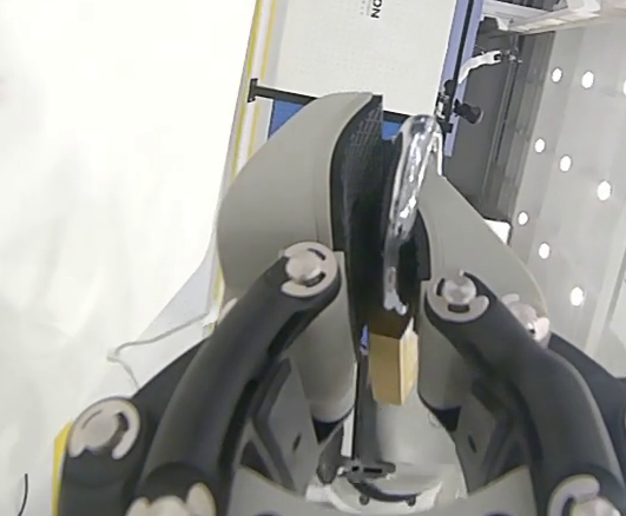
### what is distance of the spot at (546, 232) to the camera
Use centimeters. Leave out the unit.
681.4

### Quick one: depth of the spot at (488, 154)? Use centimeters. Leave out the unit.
730.3

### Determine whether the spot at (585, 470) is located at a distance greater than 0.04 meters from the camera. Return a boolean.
True

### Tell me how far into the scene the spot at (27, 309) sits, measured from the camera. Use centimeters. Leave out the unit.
35.7

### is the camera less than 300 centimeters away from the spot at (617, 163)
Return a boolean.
False

